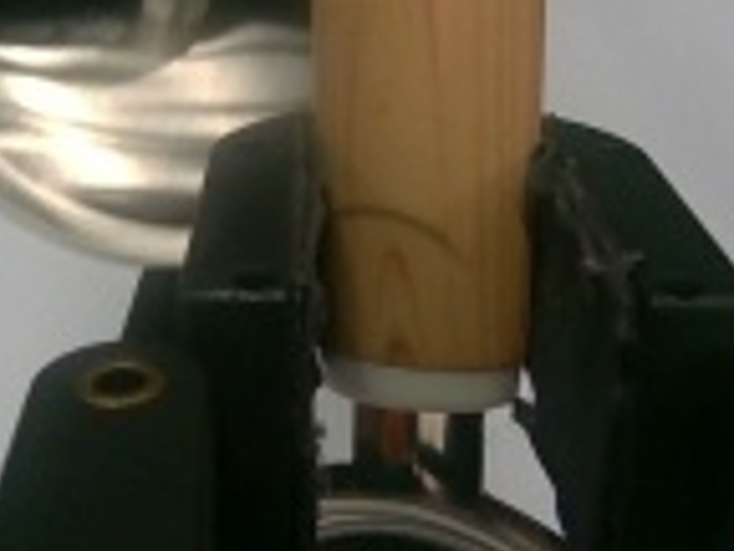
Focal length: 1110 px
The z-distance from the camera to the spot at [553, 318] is 9 cm.
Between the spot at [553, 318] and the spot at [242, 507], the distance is 3 cm.
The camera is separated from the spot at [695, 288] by 8 cm.
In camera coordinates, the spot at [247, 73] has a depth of 32 cm.
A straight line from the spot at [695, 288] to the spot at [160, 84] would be 25 cm long.
